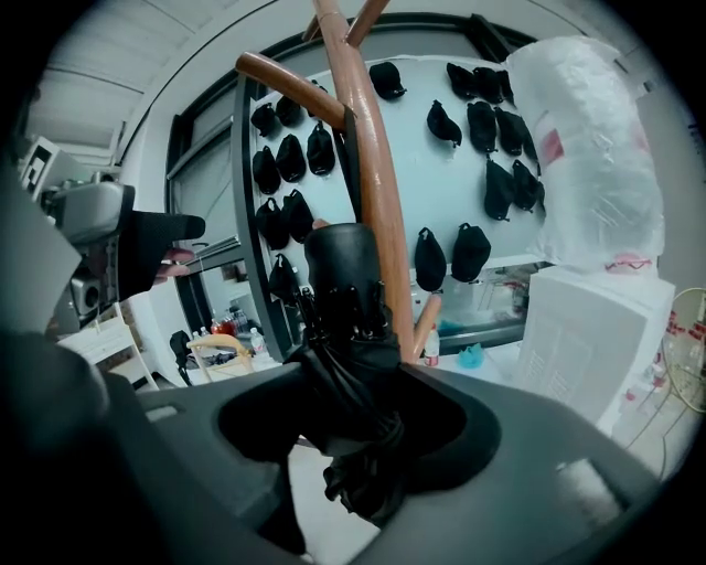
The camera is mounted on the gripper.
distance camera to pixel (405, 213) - 67.6 cm
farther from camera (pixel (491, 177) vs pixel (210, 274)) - Pixel (210, 274)
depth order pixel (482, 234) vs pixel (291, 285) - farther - Pixel (291, 285)
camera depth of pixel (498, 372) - 52.9 cm
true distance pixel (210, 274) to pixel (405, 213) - 161.5 cm
